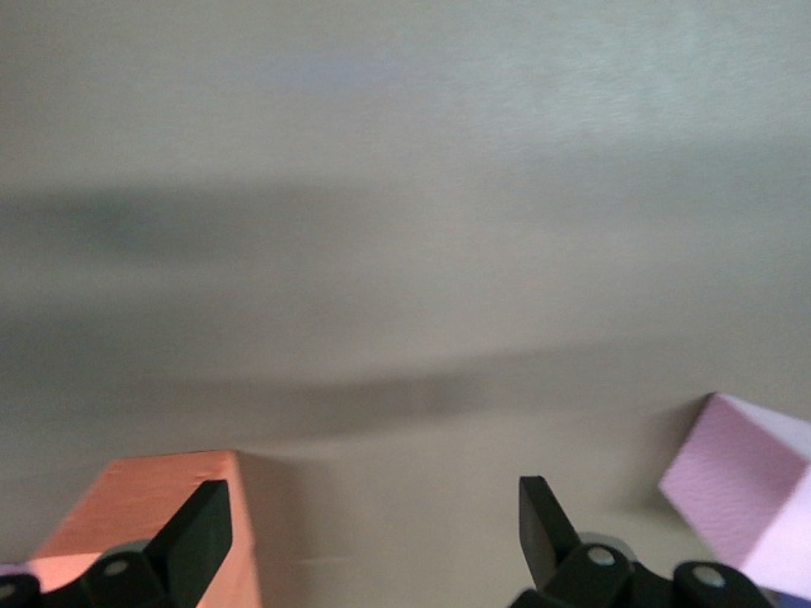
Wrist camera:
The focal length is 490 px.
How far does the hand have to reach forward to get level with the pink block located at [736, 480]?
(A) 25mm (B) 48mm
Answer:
(B) 48mm
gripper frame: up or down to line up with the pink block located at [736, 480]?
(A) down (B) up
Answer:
(A) down
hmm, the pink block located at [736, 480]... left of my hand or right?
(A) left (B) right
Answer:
(B) right
